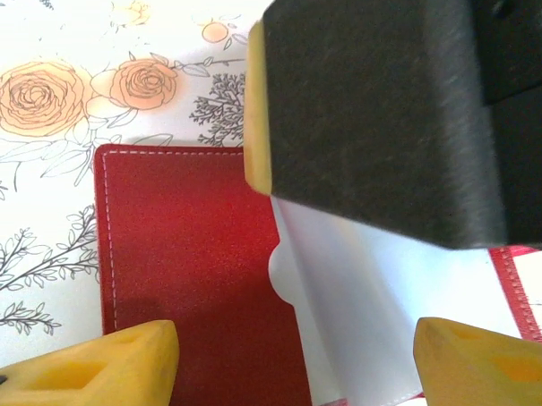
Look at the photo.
The TCP must translate sideways to align with the red wallet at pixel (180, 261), by 4 cm to the left.
Projected onto the approach axis, the distance from the fingertips to the red wallet comes to 3 cm.
